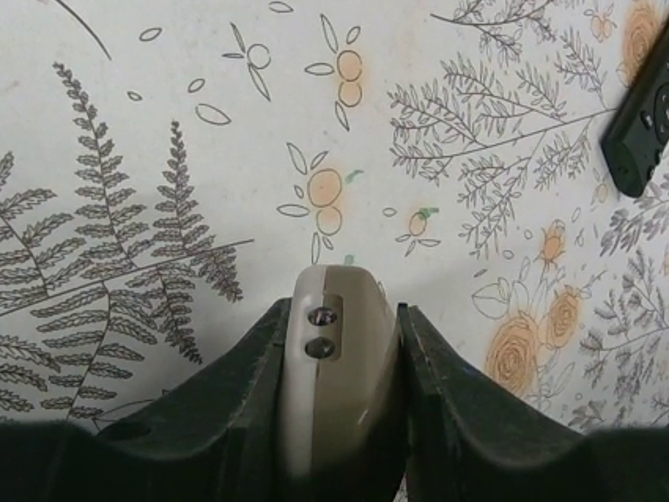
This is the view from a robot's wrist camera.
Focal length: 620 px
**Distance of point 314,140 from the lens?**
I'd estimate 6.9 in.

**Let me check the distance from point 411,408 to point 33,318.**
The distance is about 3.5 in.

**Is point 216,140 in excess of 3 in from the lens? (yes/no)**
yes

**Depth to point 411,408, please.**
Roughly 3.3 in from the viewpoint.

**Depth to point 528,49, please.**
9.3 in from the camera.

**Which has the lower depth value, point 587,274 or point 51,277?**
It's point 51,277.

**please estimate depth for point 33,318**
Estimated at 5.3 in.

